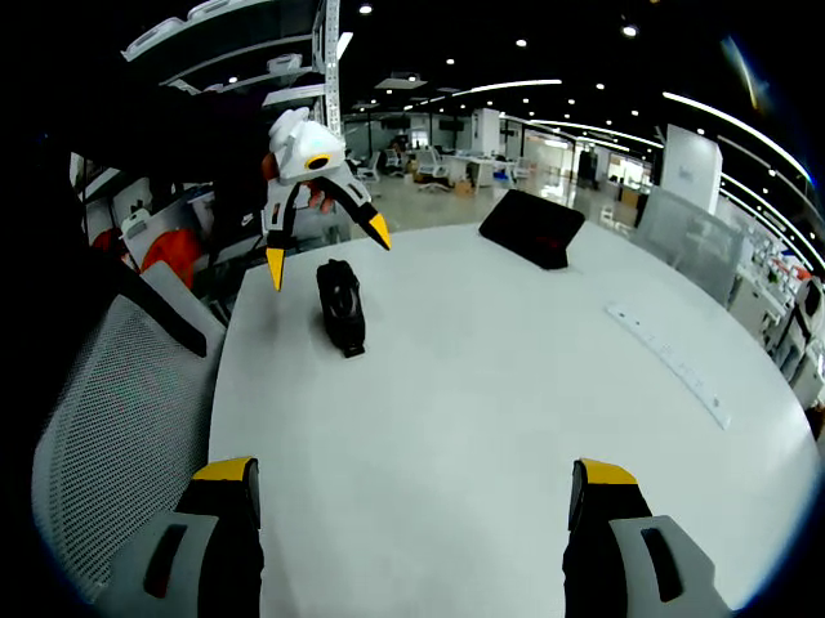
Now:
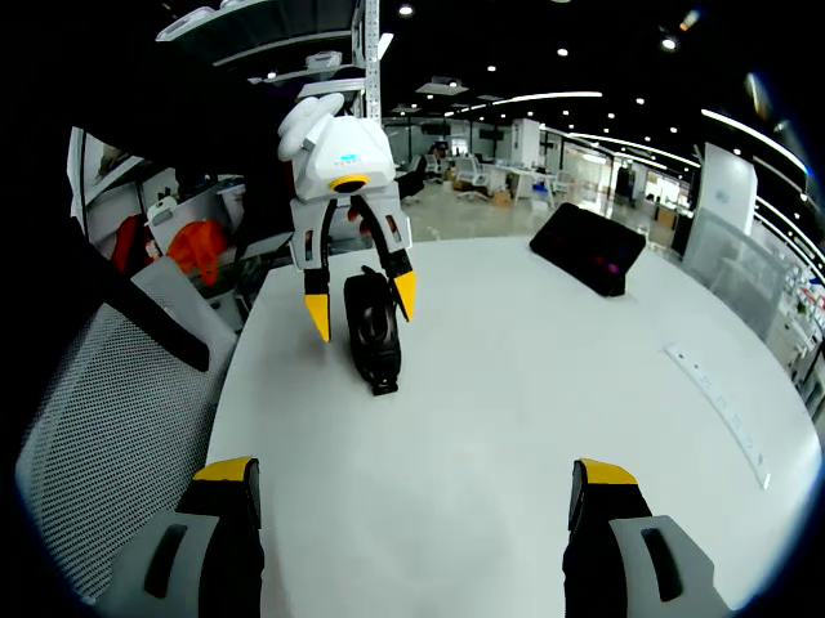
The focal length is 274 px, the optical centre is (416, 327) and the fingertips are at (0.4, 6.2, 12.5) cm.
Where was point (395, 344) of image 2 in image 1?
[359, 313]
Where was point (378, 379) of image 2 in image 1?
[348, 344]
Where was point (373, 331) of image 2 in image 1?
[341, 304]
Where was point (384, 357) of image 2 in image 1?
[353, 327]
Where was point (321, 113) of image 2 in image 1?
[297, 119]
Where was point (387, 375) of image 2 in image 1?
[355, 341]
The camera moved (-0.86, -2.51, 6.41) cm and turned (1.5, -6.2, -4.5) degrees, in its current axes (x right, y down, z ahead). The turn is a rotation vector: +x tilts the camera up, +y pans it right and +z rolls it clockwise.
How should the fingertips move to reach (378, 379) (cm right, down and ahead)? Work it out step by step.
In image 1: (348, 344)
Lens distortion: small
With the camera's turn undone = (348, 344) rotated by (-1.5, 6.2, 4.5) degrees = (377, 347)
Disparity in y = 347 - 379 = -32 px
Pixels from centre = 347 - 327 = 20 px
Depth = (focal length * move down - pixels from centre * move ahead) / disparity = (274 * (-2.51) - 20 * 6.41) / (-32) = (-687.74 - 128.2) / (-32) = -815.94 / (-32) = 25.5 cm
Right of the camera = (x - centre x) * depth / focal length = (378 - 416) * 25.5 / 274 = -3.5 cm
Down from the camera = (y - centre y) * depth / focal length = (379 - 327) * 25.5 / 274 = 4.8 cm
Offset = (right, down, depth) - fingertips = (-3.5, 4.8, 25.5) - (0.4, 6.2, 12.5) = (-3.9, -1.4, 13.0) cm
Between the fingers? no
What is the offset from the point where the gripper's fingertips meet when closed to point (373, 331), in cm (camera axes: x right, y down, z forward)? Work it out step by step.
In image 1: (341, 304)
Lens distortion: small
With the camera's turn undone = (341, 304) rotated by (-1.5, 6.2, 4.5) degrees = (374, 307)
Disparity in y = 307 - 331 = -24 px
Pixels from centre = 307 - 327 = -20 px
Depth = (focal length * move down - pixels from centre * move ahead) / disparity = (274 * (-2.51) - (-20) * 6.41) / (-24) = (-687.74 - (-128.2)) / (-24) = -559.54 / (-24) = 23.3 cm
Right of the camera = (x - centre x) * depth / focal length = (373 - 416) * 23.3 / 274 = -3.7 cm
Down from the camera = (y - centre y) * depth / focal length = (331 - 327) * 23.3 / 274 = 0.3 cm
Offset = (right, down, depth) - fingertips = (-3.7, 0.3, 23.3) - (0.4, 6.2, 12.5) = (-4.1, -5.9, 10.8) cm
Between the fingers? no
